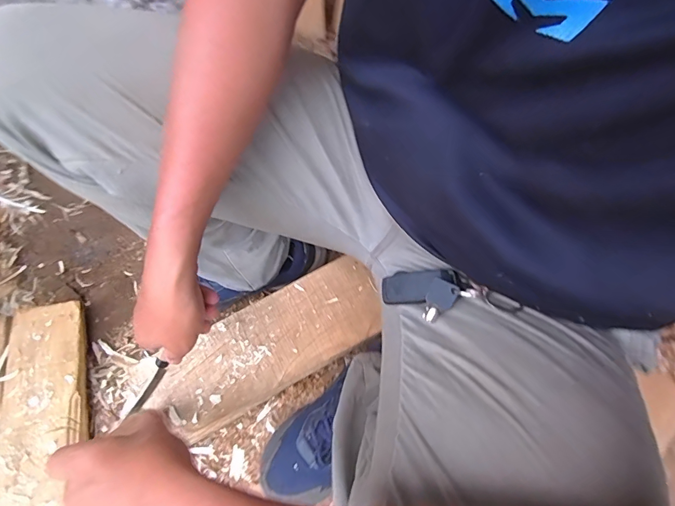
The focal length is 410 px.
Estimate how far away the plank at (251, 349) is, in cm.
56.4
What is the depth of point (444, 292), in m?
0.343
